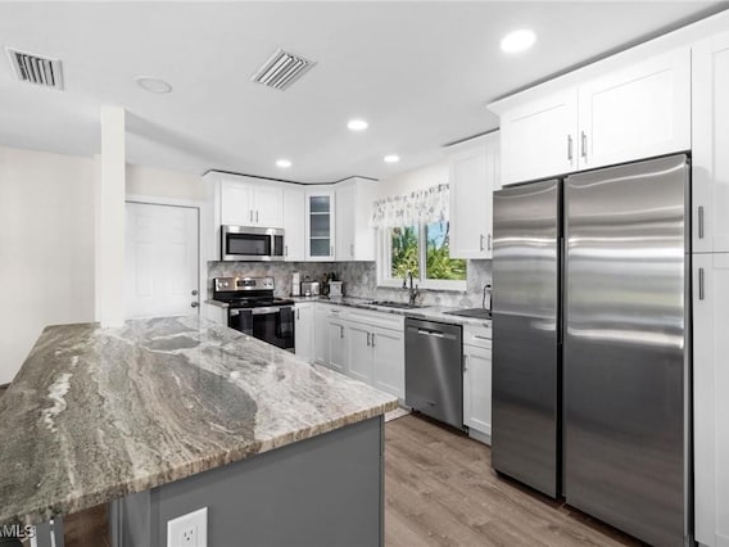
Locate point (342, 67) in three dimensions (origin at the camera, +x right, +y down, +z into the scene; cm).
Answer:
(-13, -115, 211)

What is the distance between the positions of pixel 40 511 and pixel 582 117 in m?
2.61

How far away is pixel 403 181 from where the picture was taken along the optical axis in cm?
452

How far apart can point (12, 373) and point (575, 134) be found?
16.6 feet

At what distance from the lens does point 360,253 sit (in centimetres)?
473

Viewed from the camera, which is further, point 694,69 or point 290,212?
point 290,212

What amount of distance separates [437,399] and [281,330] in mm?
2053

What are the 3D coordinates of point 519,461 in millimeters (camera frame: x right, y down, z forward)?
(939, 1145, 2318)

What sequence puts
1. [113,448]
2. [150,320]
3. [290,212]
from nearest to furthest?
[113,448], [150,320], [290,212]

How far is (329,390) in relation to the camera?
50.6 inches

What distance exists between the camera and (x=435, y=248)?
423 cm

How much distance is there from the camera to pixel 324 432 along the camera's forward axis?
1019mm

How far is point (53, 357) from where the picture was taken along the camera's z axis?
169cm

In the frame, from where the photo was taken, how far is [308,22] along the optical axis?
5.67ft

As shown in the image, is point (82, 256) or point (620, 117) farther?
point (82, 256)

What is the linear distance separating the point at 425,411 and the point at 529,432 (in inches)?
48.3

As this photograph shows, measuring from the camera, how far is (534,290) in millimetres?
2201

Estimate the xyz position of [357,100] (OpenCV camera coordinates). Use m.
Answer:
(-0.05, -1.16, 2.54)

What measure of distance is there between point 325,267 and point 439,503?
3820mm

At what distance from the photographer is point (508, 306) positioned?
2342 mm

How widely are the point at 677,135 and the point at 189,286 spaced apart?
176 inches

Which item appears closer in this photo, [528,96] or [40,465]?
[40,465]

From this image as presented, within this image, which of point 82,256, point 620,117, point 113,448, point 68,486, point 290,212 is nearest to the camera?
point 68,486
